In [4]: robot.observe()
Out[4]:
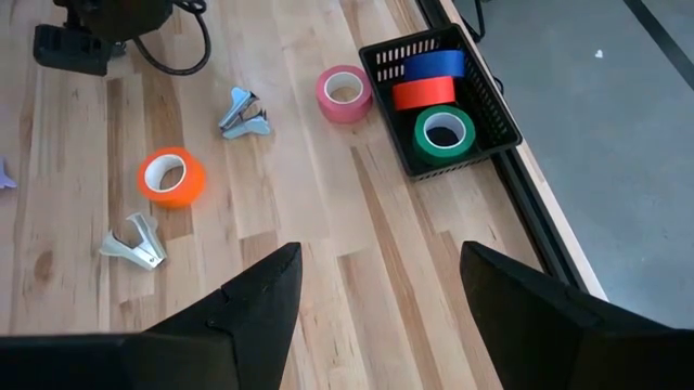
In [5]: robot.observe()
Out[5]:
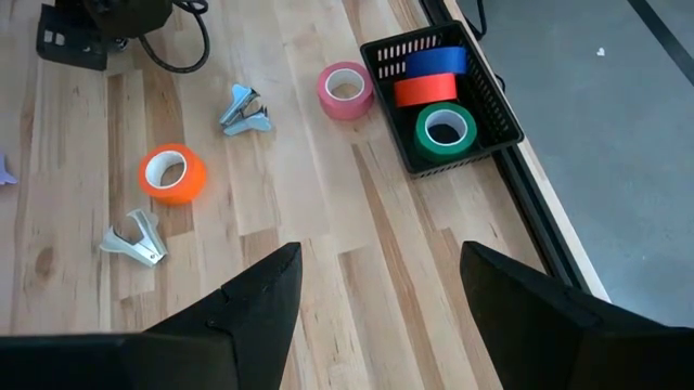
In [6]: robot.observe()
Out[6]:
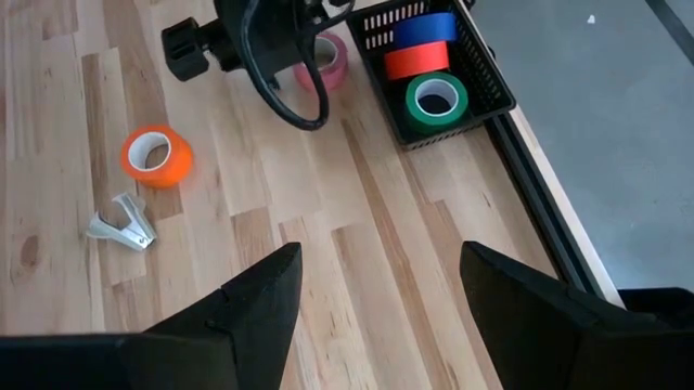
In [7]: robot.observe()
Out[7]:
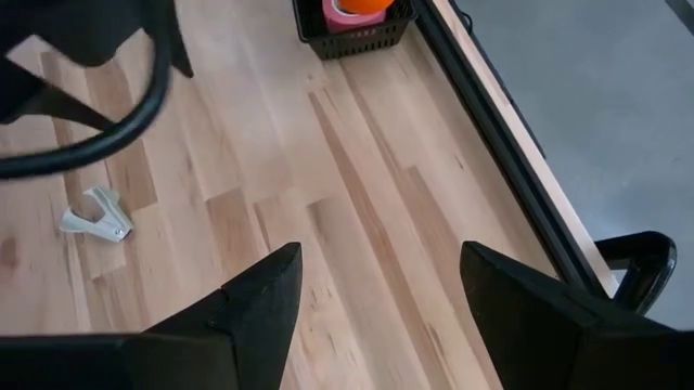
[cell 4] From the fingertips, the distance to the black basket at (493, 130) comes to 28.7cm.
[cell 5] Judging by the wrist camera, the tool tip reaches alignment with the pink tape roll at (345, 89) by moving up.
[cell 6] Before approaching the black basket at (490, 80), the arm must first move 11.9cm to the right and 4.1cm up.
